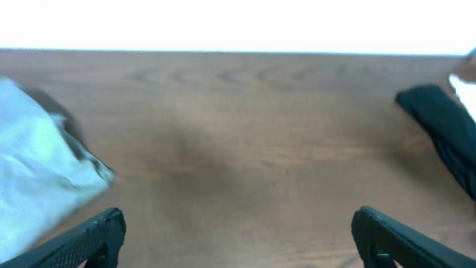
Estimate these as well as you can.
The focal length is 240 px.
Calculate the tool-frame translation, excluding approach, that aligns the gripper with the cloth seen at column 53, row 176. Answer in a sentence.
In the gripper's frame, pointing the fingers straight at the cloth seen at column 53, row 176 calls for a shift of 0.274 m left and 0.138 m down.

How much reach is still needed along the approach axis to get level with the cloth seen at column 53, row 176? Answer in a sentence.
Along the gripper's pointing direction, the cloth seen at column 53, row 176 lies ahead of the fingertips by 0.218 m.

